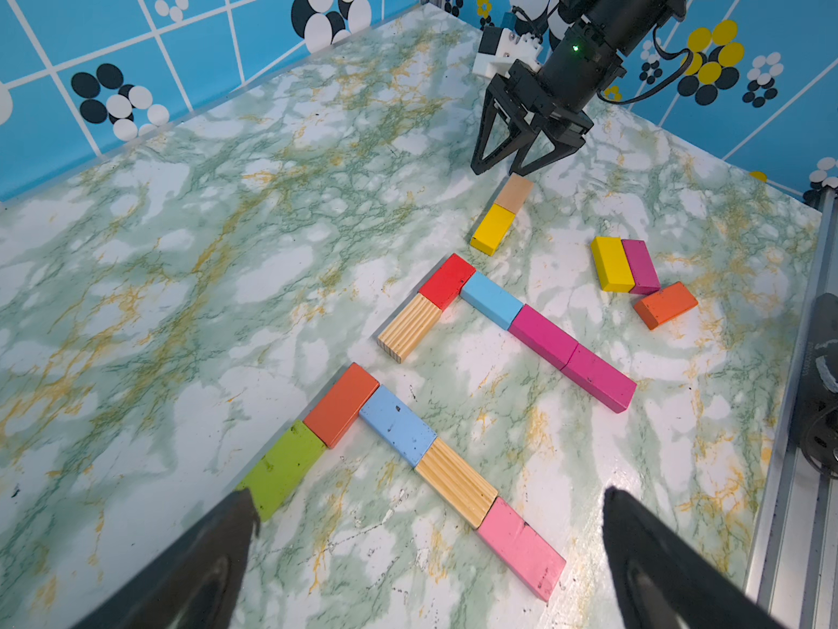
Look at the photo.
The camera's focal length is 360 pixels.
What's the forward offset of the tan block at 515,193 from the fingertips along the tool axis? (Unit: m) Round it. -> 0.38 m.
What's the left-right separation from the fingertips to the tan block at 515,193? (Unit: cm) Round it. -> Right: 11 cm.
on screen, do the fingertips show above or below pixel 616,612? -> Above.
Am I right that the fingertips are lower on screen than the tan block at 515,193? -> Yes.
